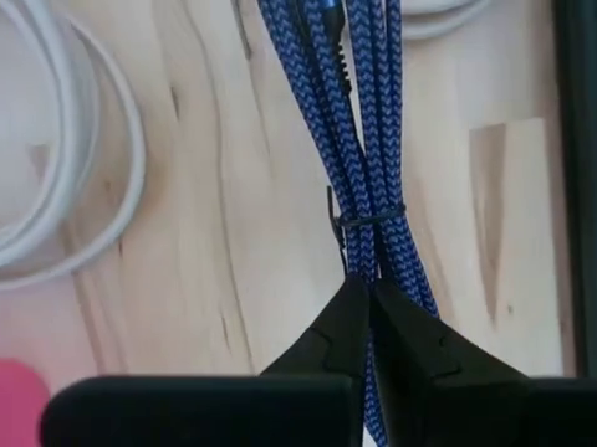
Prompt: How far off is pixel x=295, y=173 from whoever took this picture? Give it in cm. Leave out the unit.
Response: 19.4

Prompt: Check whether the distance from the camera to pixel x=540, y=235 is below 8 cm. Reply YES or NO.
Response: NO

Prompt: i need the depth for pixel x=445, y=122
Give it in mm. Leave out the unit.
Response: 193

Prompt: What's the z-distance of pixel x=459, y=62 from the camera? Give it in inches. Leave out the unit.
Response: 7.4

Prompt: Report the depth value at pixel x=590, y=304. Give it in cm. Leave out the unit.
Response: 20.2

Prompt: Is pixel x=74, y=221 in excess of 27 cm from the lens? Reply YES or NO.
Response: NO

